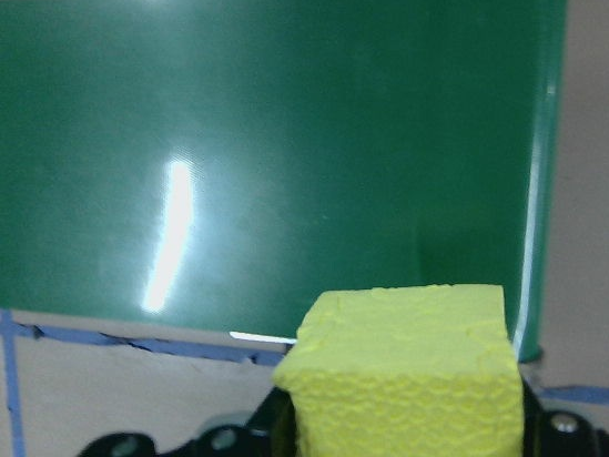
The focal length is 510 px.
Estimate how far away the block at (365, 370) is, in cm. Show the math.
True span ~ 5.9 cm
Opposite edges: (274, 370), (518, 370)
Span in the image = 518 - 274 = 244 px
Depth = focal length * true span / span in the image = 510 * 5.9 / 244 = 12.3 cm
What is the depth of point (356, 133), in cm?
20.5
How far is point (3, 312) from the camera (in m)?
0.350
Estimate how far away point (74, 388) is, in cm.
34.8
